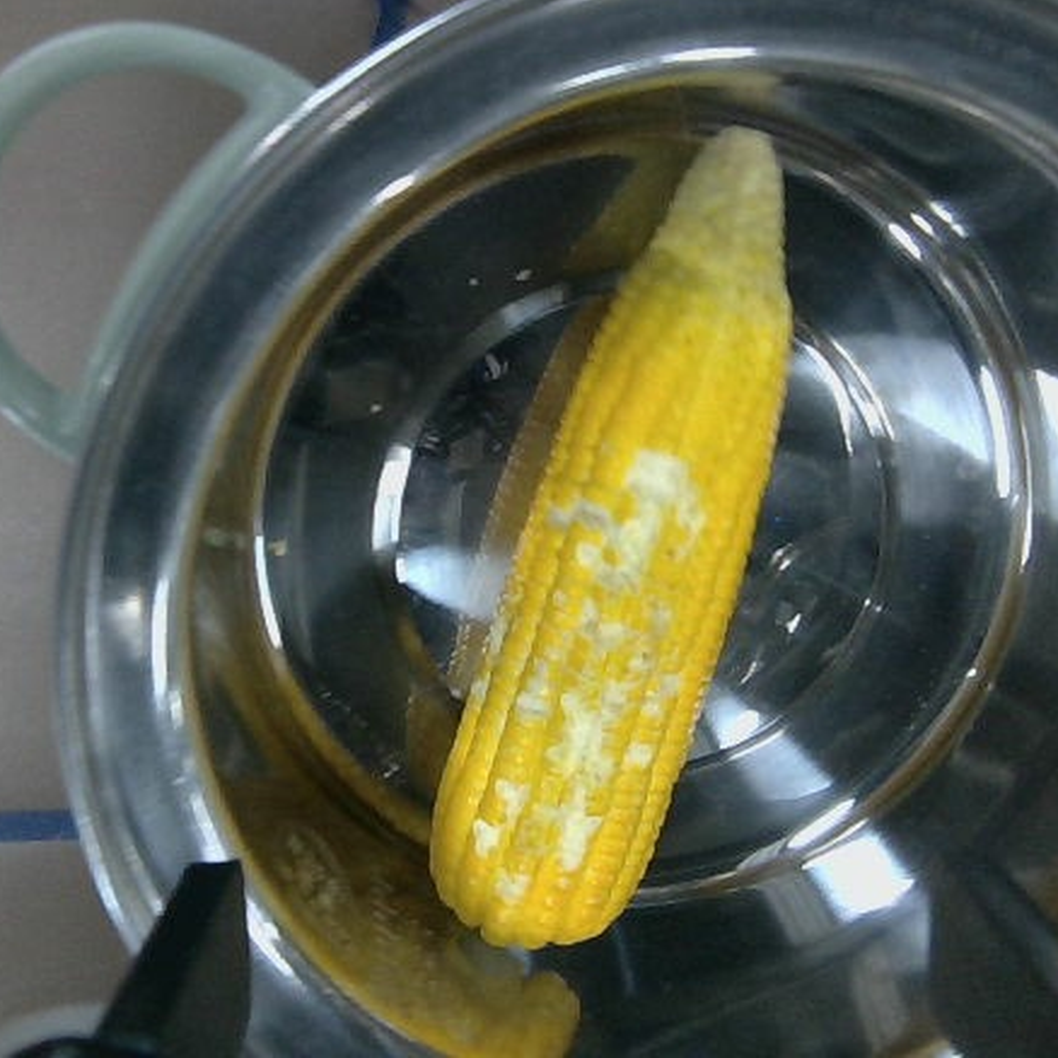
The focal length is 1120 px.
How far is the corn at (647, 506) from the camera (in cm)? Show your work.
Physical size ≈ 17.8 cm
Opposite edges: (504, 944), (767, 143)
Apparent size = √((767 - 504)² + (944 - 143)²) = 843 px
Depth = focal length · physical size / apparent size = 1120 · 17.8 / 843 = 23.6 cm
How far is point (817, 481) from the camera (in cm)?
29.0
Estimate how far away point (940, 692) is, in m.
0.286
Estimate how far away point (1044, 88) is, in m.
0.184
